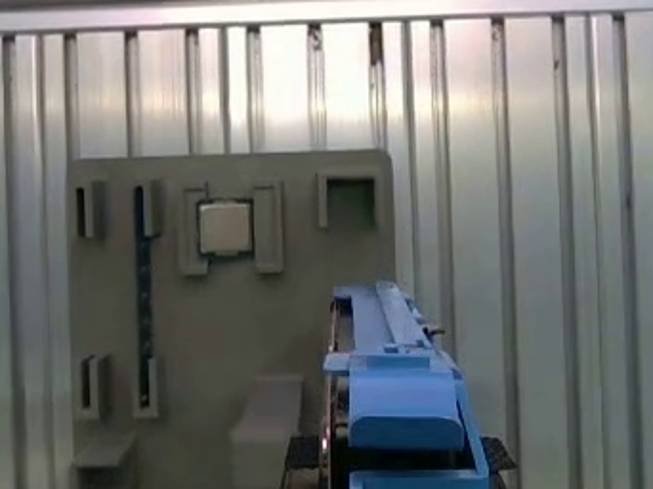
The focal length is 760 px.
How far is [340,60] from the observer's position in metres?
0.489

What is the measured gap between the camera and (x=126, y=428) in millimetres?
493

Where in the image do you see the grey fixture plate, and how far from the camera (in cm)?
[115, 289], 48.9 cm

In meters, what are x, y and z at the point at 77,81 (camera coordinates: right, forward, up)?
(-0.163, 0.491, 0.107)

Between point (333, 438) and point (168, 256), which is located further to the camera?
point (168, 256)

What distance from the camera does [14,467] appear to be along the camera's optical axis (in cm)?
50.6

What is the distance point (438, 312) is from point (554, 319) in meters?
0.076

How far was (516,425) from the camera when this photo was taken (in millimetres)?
501

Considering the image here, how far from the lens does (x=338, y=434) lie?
0.134m

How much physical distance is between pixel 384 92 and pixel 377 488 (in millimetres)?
393

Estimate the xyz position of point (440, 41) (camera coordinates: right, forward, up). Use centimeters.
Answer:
(7.5, 49.1, 13.4)

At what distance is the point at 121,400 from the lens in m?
0.491

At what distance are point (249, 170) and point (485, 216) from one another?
6.15 inches

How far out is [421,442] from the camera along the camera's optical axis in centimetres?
12.7

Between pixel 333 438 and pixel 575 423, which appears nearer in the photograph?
pixel 333 438

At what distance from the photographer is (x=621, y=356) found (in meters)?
0.497

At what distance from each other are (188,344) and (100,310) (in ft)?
0.198
